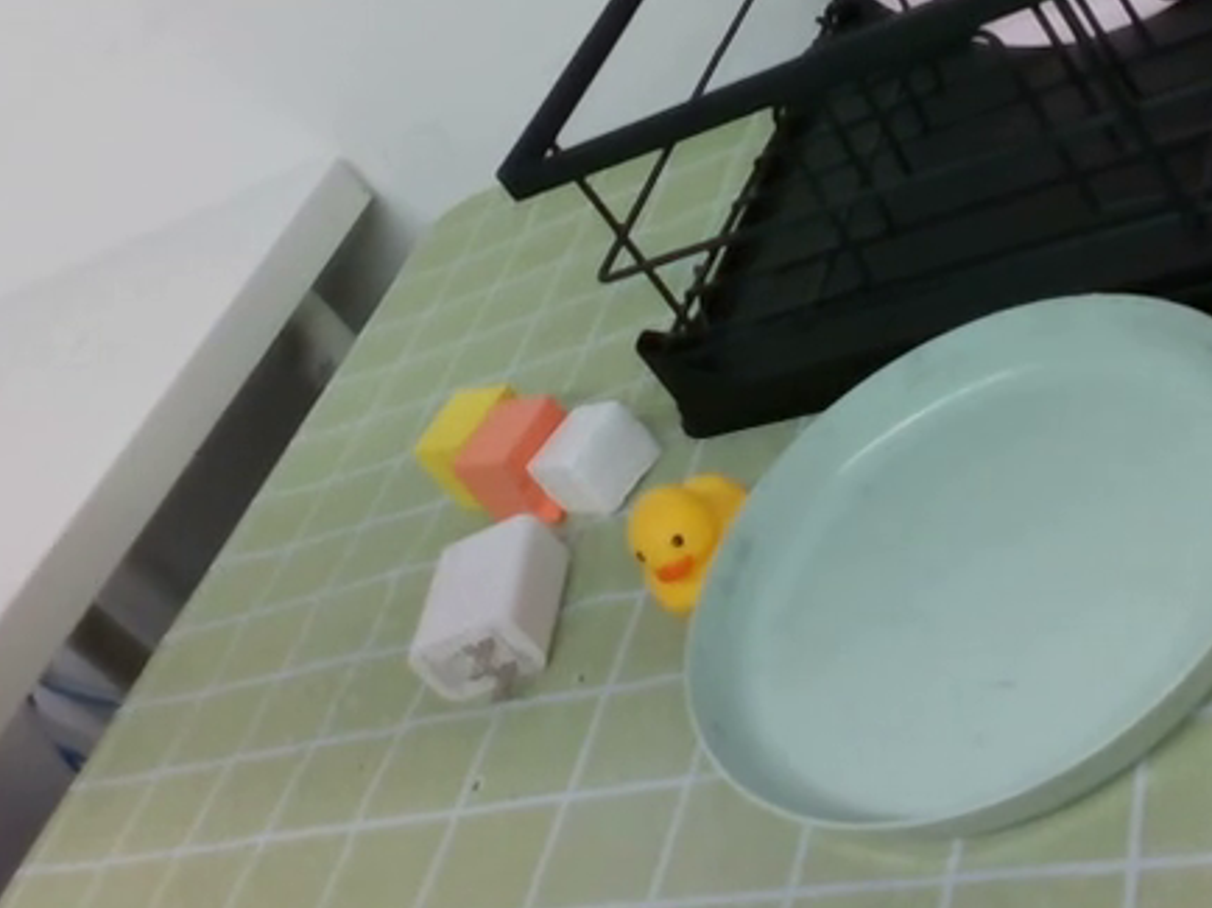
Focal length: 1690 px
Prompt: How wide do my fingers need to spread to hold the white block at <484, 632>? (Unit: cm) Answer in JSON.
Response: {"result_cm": 4.9}

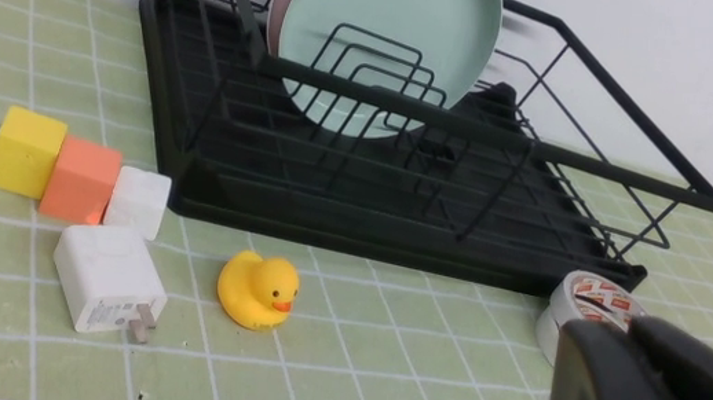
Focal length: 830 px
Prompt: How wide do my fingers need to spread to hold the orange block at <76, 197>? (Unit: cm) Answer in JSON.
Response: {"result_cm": 3.5}

